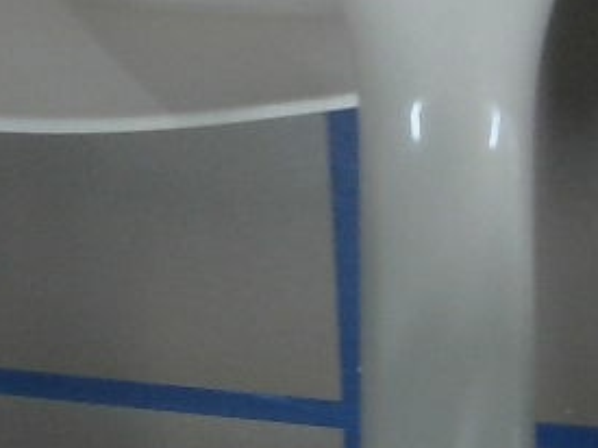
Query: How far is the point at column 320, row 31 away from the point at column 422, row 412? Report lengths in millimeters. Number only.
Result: 98
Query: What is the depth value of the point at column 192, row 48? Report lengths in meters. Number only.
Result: 0.207
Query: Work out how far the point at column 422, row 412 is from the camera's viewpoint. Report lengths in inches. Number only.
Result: 5.2
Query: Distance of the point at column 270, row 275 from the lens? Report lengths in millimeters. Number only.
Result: 253
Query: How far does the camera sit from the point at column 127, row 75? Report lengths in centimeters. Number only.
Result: 20.0
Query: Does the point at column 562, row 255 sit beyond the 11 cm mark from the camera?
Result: yes
